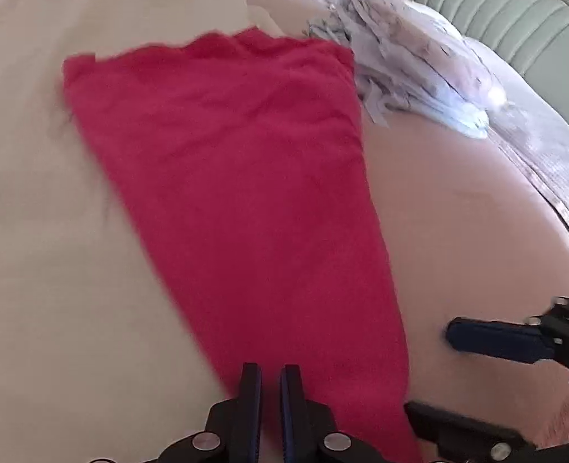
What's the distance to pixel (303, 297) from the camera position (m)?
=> Approximately 0.144 m.
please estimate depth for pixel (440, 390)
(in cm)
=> It's 16.0 cm away.
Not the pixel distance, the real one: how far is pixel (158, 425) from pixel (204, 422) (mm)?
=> Somewhere around 17 mm.
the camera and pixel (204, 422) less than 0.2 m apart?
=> Yes.
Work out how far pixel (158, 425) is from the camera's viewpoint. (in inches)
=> Close to 4.1 in.
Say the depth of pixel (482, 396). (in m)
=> Its depth is about 0.165 m.
